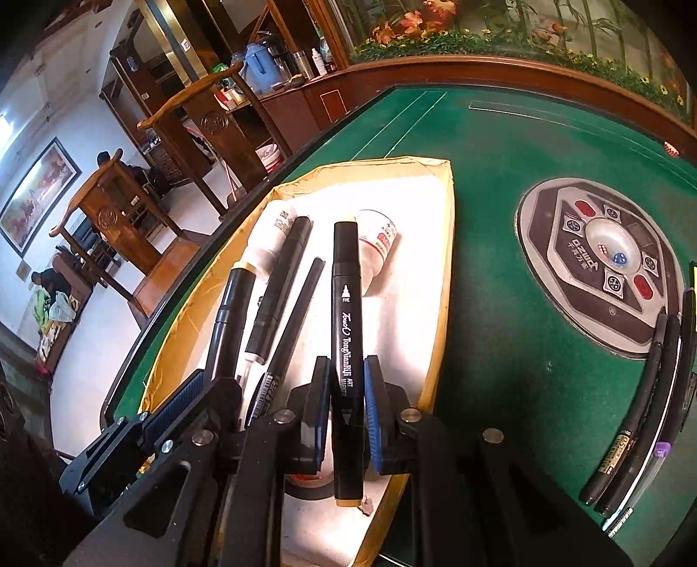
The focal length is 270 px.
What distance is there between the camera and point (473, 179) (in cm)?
22.6

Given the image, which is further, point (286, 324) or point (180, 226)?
point (180, 226)

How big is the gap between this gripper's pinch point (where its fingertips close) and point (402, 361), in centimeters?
3.9

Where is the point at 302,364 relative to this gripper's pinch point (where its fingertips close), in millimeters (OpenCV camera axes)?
(-31, 11, 42)

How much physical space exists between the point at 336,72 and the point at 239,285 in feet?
4.661

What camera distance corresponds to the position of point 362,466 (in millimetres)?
98

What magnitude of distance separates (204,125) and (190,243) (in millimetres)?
452

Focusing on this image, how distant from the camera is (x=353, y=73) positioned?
985 millimetres

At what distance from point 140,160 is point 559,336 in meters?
4.938

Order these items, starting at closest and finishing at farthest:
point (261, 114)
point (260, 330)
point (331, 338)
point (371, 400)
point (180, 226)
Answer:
1. point (371, 400)
2. point (331, 338)
3. point (260, 330)
4. point (261, 114)
5. point (180, 226)

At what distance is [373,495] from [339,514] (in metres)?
0.023

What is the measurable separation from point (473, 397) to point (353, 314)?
3.31 inches

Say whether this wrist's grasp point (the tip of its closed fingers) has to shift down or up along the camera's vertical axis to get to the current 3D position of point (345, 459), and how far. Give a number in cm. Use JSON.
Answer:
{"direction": "down", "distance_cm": 3.3}

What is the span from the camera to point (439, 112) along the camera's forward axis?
1.112 ft

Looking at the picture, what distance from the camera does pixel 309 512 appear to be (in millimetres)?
113

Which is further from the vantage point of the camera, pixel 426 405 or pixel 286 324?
pixel 286 324

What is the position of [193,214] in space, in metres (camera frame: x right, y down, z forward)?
(-1.589, -0.816, 2.357)

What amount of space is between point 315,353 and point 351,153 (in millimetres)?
274

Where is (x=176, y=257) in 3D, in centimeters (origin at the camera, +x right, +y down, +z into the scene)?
(-65.9, -13.7, 87.7)

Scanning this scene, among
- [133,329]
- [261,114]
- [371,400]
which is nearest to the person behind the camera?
[371,400]

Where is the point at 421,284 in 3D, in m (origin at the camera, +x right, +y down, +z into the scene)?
(0.050, -0.006, 0.176)

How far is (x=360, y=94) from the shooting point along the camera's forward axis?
1085 millimetres

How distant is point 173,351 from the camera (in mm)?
178

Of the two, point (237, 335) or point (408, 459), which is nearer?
point (408, 459)

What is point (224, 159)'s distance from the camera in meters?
0.815

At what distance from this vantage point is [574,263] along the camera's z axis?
0.145 meters

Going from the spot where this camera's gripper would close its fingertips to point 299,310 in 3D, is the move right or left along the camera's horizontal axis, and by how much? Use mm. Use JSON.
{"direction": "left", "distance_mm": 37}
